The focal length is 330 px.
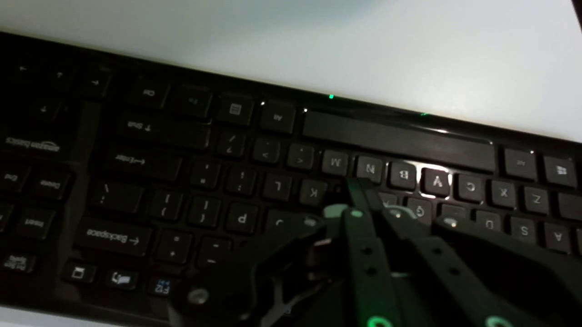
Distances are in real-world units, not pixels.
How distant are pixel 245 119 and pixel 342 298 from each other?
0.395 feet

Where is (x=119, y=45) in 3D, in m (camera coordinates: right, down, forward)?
(-0.107, -0.074, 0.206)

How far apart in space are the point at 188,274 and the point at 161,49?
138 millimetres

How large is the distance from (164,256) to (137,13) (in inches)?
6.16

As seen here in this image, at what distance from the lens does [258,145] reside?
0.18m

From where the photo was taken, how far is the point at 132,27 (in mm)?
210

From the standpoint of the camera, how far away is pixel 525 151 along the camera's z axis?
196 mm

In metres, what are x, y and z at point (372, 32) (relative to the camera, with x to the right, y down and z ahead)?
(0.053, -0.090, 0.225)

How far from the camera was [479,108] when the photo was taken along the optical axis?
0.702 feet

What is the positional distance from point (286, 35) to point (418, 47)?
0.292 ft

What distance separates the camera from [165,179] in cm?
16.8

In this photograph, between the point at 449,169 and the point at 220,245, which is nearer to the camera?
the point at 220,245

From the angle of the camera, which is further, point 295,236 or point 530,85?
point 530,85

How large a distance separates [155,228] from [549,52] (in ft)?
0.91

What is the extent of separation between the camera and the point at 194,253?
0.16m

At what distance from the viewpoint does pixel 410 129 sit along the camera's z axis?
19.2 centimetres

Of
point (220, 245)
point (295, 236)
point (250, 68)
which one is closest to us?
point (295, 236)

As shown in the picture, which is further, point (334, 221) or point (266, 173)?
point (266, 173)

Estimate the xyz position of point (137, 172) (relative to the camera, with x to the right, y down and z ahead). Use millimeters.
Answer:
(-78, 4, 168)

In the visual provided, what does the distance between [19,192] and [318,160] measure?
14.7cm

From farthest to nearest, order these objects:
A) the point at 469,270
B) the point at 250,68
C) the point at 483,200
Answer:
1. the point at 250,68
2. the point at 483,200
3. the point at 469,270

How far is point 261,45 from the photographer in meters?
0.21

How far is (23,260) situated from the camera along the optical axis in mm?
150
